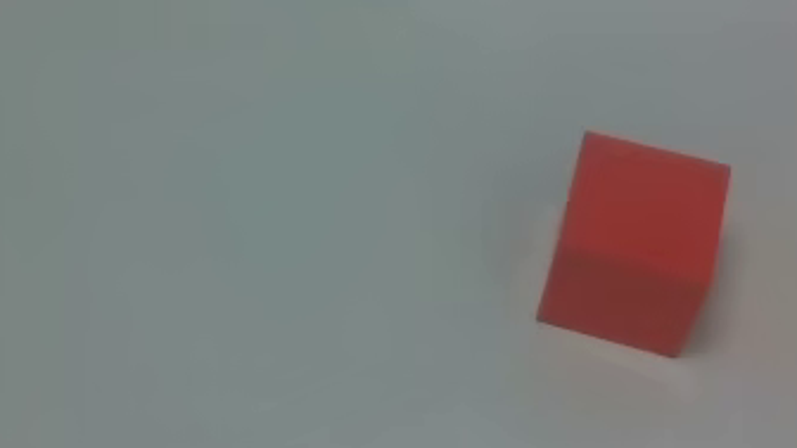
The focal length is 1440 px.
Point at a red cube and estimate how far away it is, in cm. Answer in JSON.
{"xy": [634, 240], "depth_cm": 38.8}
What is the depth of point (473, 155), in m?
0.46
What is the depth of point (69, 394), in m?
0.40
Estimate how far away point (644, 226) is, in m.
0.39
